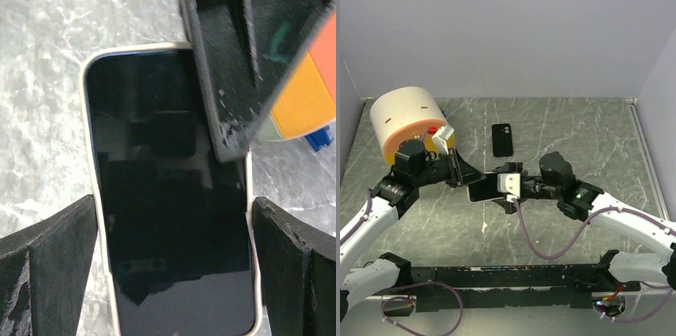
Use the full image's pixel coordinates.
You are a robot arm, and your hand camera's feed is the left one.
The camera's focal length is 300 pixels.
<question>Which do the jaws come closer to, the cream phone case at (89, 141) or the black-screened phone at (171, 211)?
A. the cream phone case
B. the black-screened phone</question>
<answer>B</answer>
